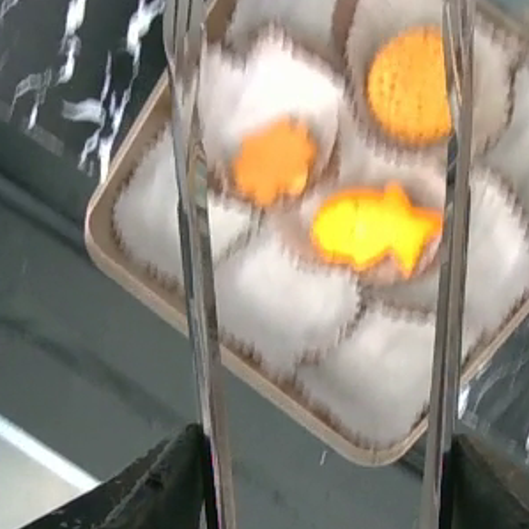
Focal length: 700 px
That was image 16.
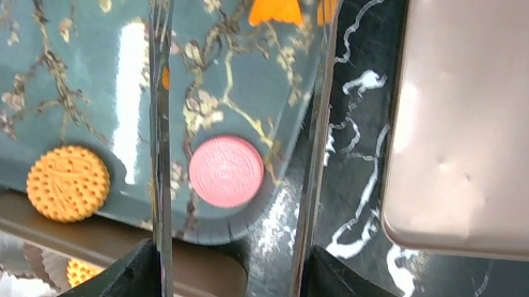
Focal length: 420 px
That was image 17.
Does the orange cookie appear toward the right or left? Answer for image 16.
right

